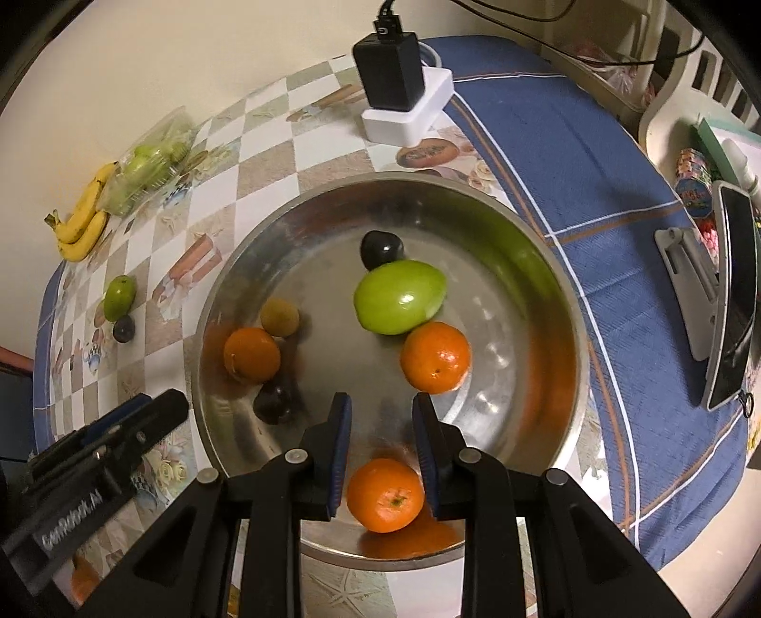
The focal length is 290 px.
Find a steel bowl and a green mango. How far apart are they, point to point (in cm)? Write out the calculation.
Steel bowl: at (532, 247), depth ≈ 14.1 cm
Green mango: at (399, 295), depth ≈ 14.5 cm
Difference in the image plane ≈ 7.9 cm
Depth difference = 14.5 - 14.1 = 0.4 cm
Total distance = √(difference in the image plane² + depth difference²) = √(7.9² + 0.4²) = 7.9 cm
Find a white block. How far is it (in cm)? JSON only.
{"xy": [404, 125], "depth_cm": 19.1}
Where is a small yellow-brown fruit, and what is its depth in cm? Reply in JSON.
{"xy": [281, 315], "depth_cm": 17.4}
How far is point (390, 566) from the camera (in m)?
0.110
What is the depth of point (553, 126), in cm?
19.3
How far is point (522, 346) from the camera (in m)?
0.154
